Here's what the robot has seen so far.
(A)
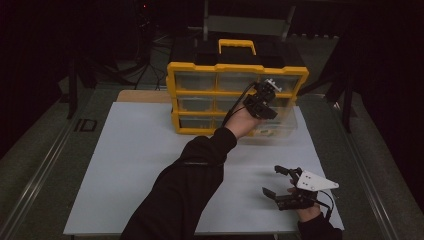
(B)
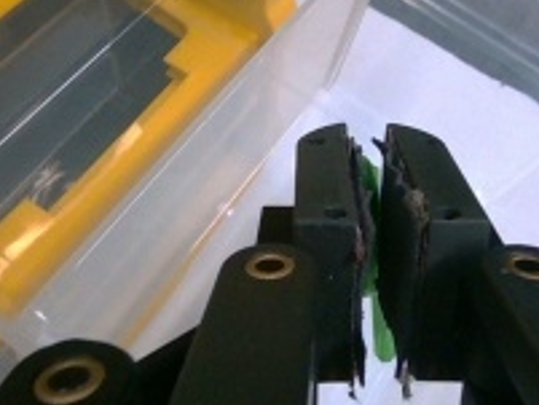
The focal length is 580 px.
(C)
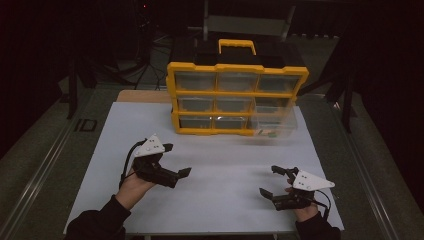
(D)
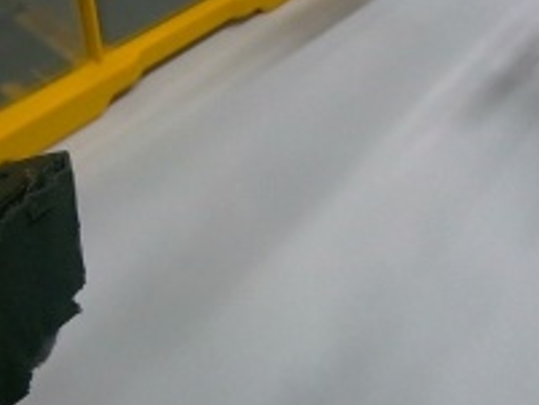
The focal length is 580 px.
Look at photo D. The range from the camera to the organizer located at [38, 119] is 28.7 cm.
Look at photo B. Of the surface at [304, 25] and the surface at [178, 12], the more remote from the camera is the surface at [178, 12].
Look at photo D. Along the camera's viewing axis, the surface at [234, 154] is 31.2 cm out.
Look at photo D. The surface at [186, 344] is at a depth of 24.5 cm.
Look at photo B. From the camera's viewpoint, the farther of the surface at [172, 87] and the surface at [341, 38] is the surface at [172, 87].
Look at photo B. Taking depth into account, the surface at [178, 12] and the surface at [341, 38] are 7.0 cm apart.
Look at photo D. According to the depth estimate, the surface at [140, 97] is 33.2 cm from the camera.
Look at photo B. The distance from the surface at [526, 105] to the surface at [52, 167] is 28.0 cm.
